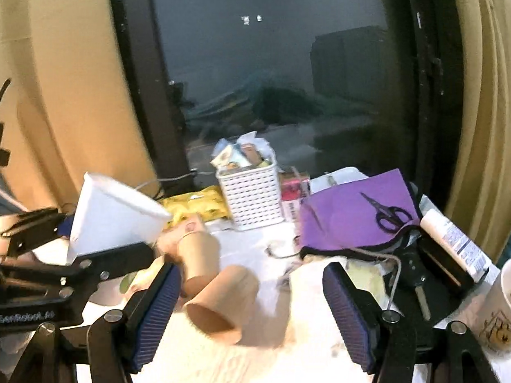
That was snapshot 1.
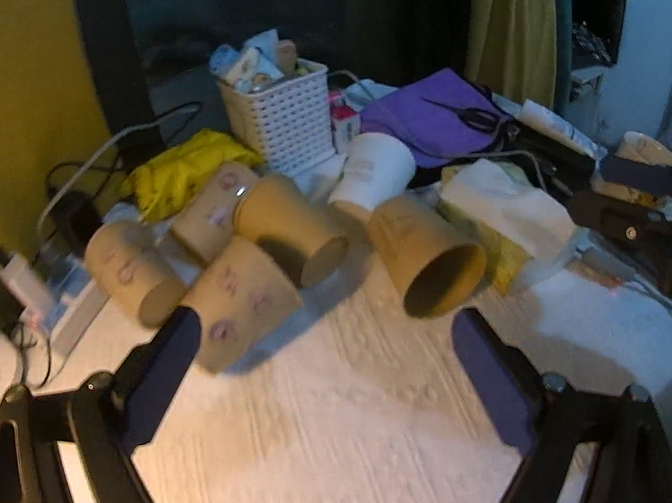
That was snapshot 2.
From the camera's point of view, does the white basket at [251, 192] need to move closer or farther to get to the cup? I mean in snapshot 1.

closer

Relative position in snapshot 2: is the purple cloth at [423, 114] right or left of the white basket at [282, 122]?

right

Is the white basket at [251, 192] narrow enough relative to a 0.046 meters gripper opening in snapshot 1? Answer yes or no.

no

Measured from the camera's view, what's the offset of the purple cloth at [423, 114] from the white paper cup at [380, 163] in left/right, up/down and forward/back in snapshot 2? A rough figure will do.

right 0.08 meters, up 0.09 meters, forward 0.12 meters

